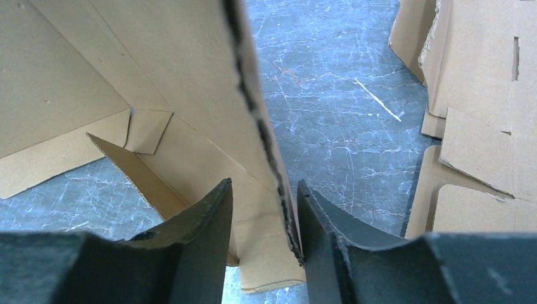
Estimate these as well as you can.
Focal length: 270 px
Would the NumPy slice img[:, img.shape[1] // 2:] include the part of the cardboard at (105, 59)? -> no
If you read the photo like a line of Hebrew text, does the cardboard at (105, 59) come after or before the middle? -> after
